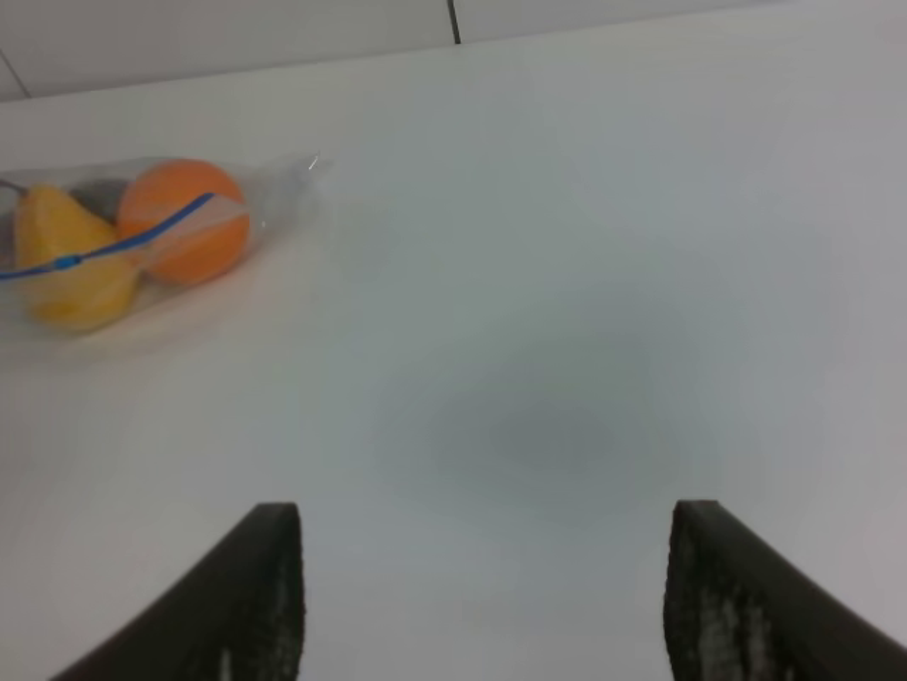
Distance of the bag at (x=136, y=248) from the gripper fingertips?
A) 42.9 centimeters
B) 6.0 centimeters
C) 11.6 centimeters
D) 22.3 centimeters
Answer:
A
